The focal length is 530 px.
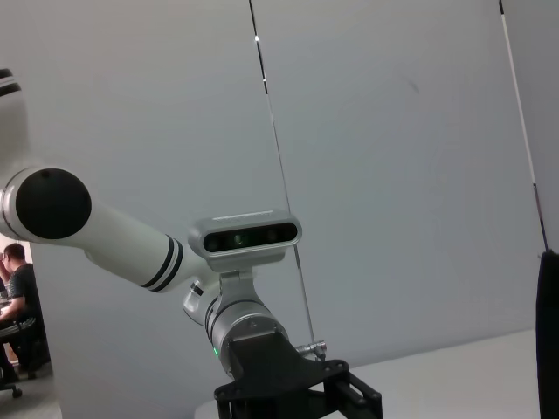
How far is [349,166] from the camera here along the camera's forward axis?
87.6cm

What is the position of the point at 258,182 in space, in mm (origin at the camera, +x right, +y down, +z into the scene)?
(-45, -46, 862)

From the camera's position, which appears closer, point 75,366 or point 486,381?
point 486,381

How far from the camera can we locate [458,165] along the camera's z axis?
89.2 centimetres

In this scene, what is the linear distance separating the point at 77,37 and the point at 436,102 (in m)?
0.59

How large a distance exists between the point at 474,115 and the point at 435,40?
0.14 meters

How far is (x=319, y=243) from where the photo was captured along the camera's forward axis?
0.87 m

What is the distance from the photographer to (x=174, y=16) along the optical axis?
0.86m

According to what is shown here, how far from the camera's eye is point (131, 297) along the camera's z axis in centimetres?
84.3

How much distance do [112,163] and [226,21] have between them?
295 mm

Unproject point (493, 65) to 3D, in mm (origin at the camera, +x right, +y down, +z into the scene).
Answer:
(350, -243, 897)

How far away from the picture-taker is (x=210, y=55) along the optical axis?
2.822ft

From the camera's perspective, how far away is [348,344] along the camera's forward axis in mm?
873

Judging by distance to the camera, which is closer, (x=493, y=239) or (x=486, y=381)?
(x=486, y=381)

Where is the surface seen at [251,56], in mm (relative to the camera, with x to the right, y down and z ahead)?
(-54, -251, 865)

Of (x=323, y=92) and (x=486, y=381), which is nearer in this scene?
(x=486, y=381)

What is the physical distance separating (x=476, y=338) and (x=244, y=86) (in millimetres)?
568

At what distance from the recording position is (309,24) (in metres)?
0.87

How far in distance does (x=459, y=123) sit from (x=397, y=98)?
113mm

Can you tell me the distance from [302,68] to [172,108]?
0.728 ft

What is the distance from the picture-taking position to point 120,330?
841 mm
